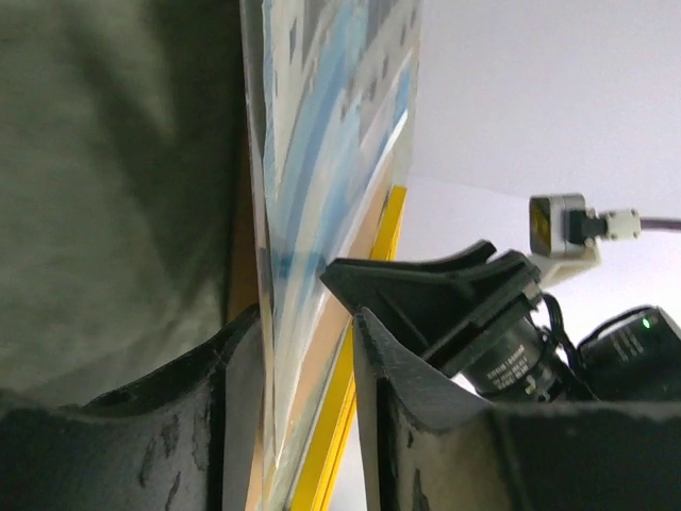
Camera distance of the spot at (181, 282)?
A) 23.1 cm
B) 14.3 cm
B) 14.3 cm

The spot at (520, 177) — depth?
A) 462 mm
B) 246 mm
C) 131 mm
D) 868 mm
D) 868 mm

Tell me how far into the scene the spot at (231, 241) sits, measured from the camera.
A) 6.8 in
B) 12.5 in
A) 6.8 in

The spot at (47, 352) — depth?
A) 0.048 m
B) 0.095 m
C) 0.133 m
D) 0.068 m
B) 0.095 m

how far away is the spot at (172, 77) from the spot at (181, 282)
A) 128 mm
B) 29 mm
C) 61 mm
C) 61 mm

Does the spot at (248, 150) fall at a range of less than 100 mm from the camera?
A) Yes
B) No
B) No

